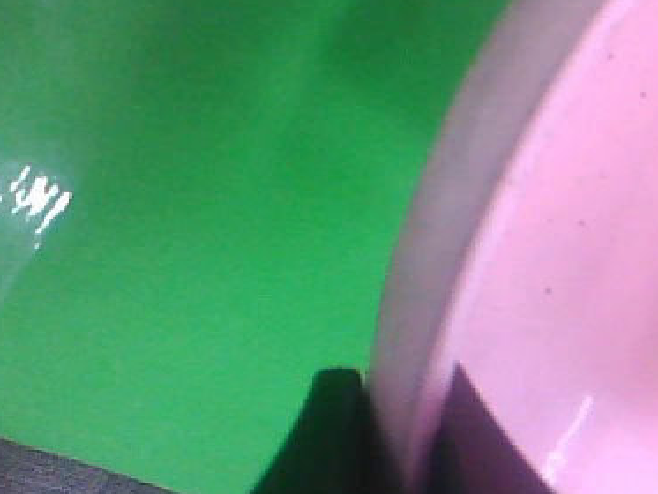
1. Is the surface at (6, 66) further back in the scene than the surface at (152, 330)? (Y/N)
N
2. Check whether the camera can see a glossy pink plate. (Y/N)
Y
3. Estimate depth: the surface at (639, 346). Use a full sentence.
The camera is separated from the surface at (639, 346) by 15.0 cm.
